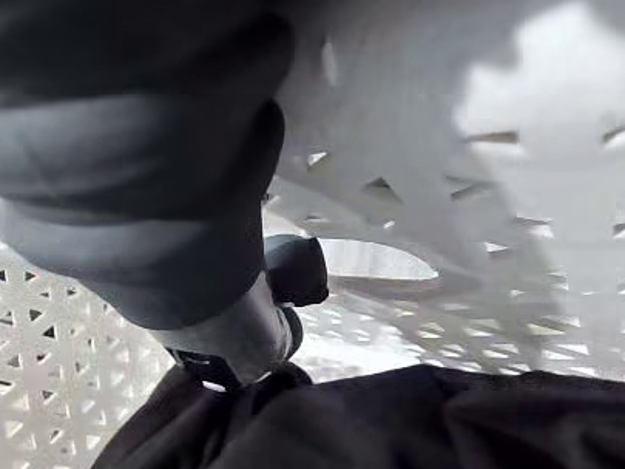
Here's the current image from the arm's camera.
<question>Pixel (576,374): how much farther than pixel (25,244)?</question>
<answer>7.2 centimeters.</answer>
<question>how much further back is pixel (269,320) compared to pixel (462,111)</question>
<answer>2.9 centimeters.</answer>
<question>Estimate the true distance between pixel (293,19) and pixel (269,320).</question>
<answer>5.5 centimeters.</answer>
